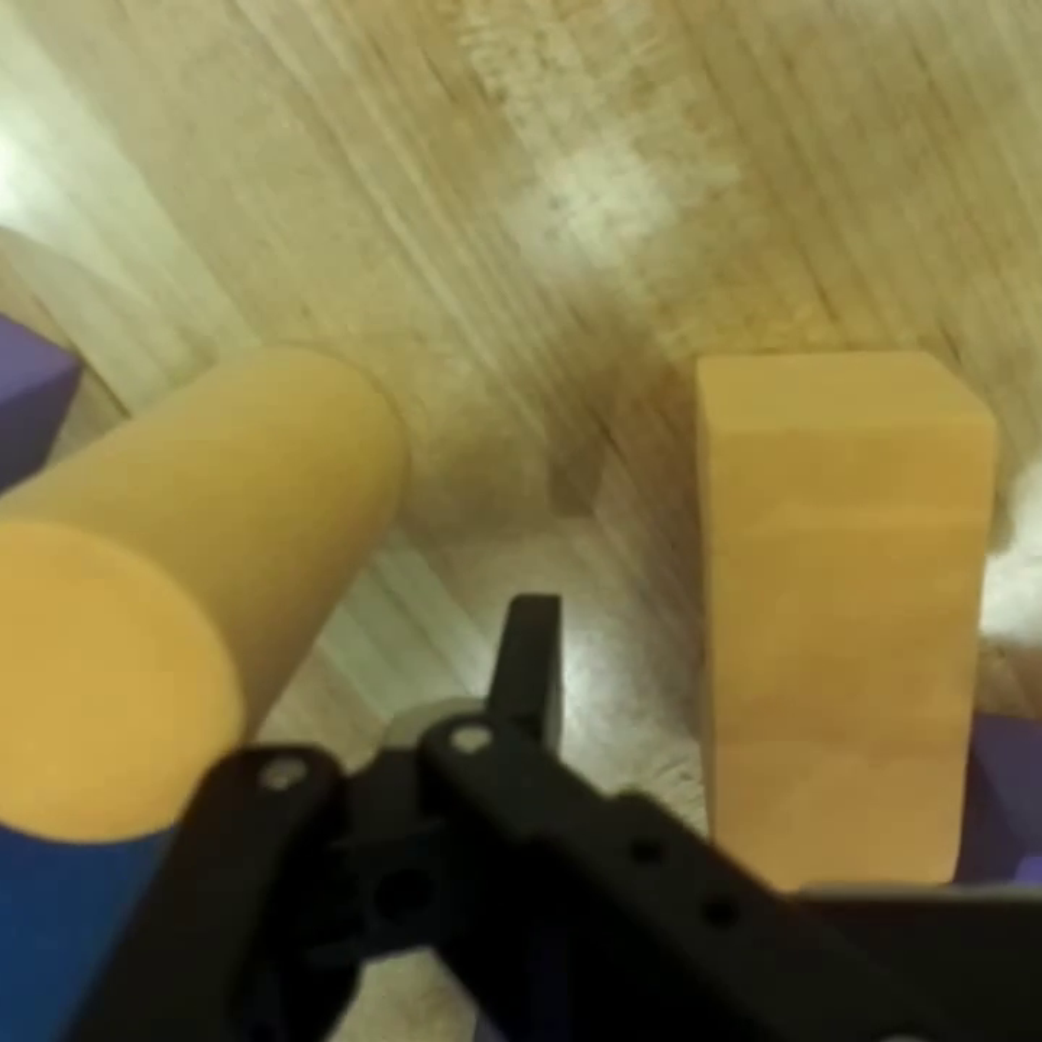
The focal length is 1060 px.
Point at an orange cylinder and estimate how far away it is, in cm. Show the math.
Pixel: (143, 608)
Opposite edges: (36, 474), (280, 694)
Apparent size = √((280 - 36)² + (694 - 474)²) = 329 px
Physical size ≈ 3.4 cm
Distance from the camera = focal length × physical size / apparent size = 1060 × 3.4 / 329 = 11.0 cm
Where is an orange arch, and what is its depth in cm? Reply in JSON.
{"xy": [847, 623], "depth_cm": 14.6}
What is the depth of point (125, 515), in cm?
10.7
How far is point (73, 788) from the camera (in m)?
0.113
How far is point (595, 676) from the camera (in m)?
0.196
